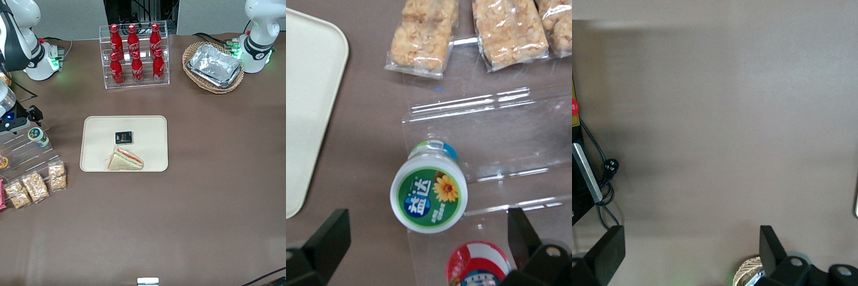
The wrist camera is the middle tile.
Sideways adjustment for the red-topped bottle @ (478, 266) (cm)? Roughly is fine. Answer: About 3cm to the right, I think.
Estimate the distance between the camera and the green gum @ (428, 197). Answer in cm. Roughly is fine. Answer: Depth: 19cm.
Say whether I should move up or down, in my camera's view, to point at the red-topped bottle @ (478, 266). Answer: Down in the wrist-cam view.
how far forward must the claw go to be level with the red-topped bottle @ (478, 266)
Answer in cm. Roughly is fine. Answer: Roughly 2cm ahead of the tips.
